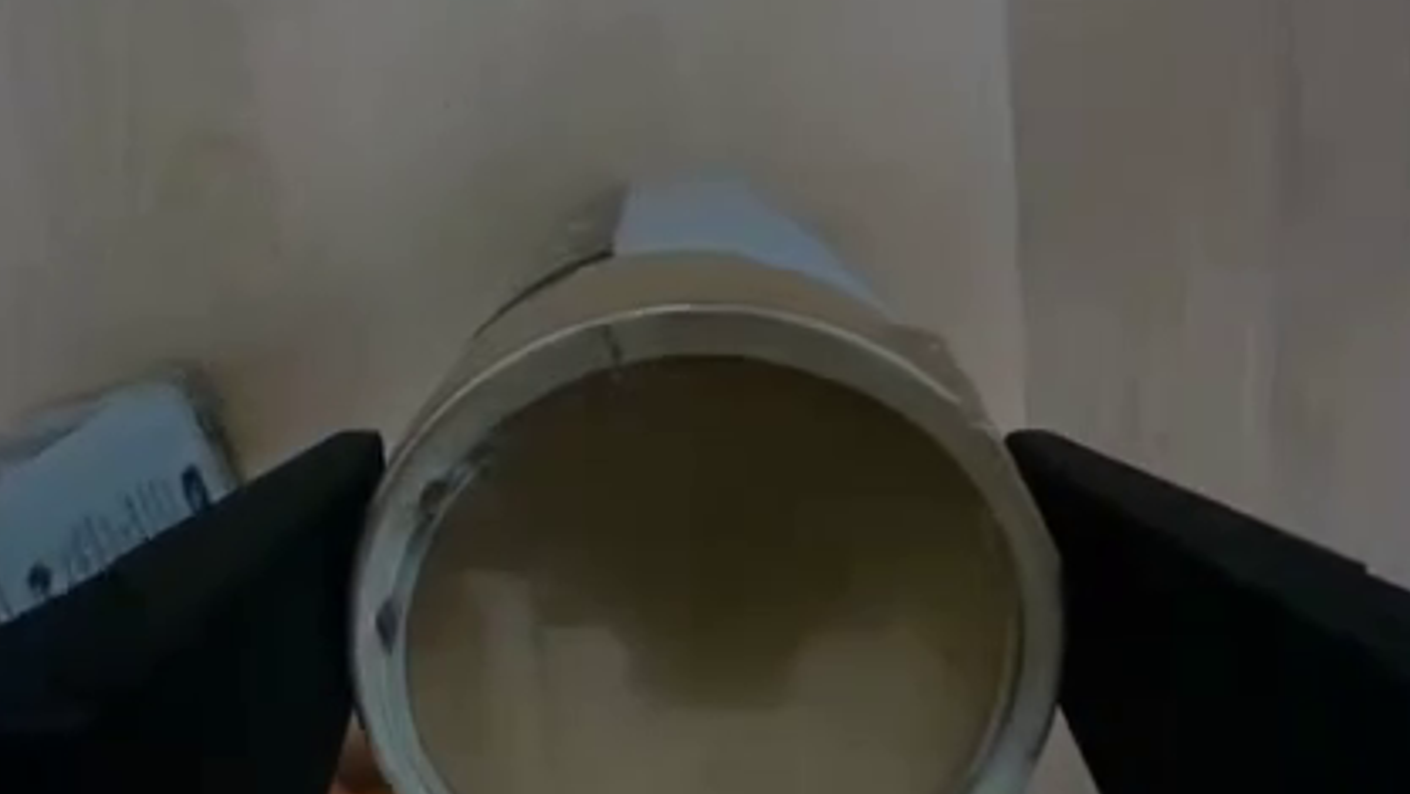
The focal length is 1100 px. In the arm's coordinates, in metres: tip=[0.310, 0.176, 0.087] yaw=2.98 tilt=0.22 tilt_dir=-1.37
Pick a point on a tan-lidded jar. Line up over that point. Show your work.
Tan-lidded jar: pixel (691, 586)
Spot straight below the gripper: (698, 470)
Offset right in the picture ≈ -0.001 m
Offset up in the picture ≈ -0.003 m
Picture right, in the arm's axes = (cos(yaw), sin(yaw)) = (cos(2.98), sin(2.98)) = (-0.987, 0.161)
Picture up, in the arm's axes = (-sin(yaw), cos(yaw)) = (-0.161, -0.987)
Move = offset right × picture right + offset up × picture up = -0.001 × (-0.987, 0.161) + (-0.003) × (-0.161, -0.987) = (0.001, 0.003) m
New position = tip + move = (0.310, 0.176) + (0.001, 0.003) = (0.311, 0.179) m
Length of the move = √(0.001² + 0.003²) = 0.003 m
Already lined up (within 0.02 m)? 0.003 < 0.02, so yes
